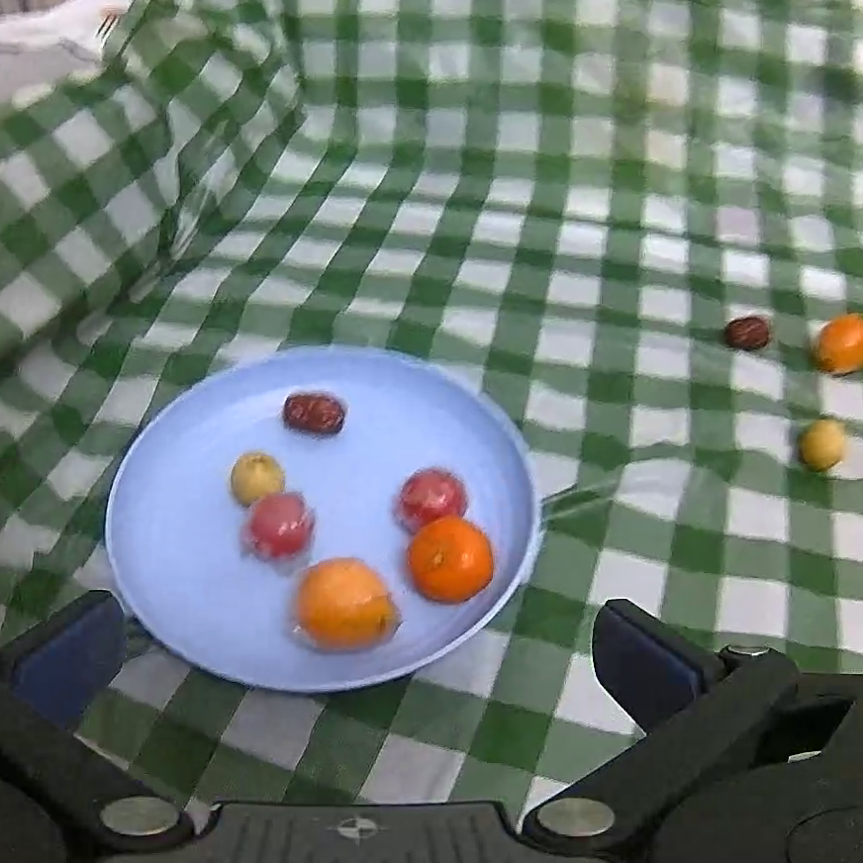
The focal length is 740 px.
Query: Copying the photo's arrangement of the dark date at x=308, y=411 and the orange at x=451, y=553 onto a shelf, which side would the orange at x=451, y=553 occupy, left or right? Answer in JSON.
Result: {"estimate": "right"}
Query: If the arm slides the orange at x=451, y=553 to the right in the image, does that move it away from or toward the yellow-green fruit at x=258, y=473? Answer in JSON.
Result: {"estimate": "away from"}
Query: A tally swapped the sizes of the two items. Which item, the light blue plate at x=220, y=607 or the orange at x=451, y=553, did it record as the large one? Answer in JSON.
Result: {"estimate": "the orange"}
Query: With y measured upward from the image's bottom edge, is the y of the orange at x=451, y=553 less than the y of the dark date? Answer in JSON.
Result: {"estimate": "yes"}
